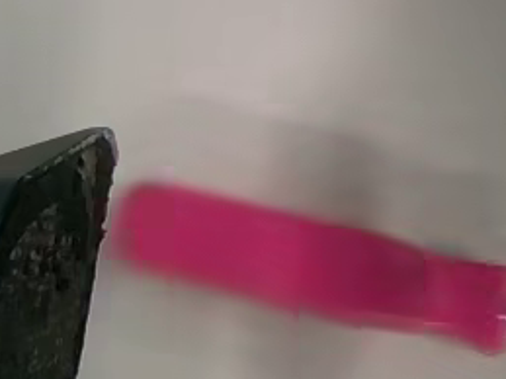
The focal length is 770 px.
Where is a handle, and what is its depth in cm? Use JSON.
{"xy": [311, 268], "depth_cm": 15.8}
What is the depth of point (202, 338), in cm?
16.0
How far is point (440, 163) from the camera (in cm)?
16.6
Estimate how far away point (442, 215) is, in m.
0.16
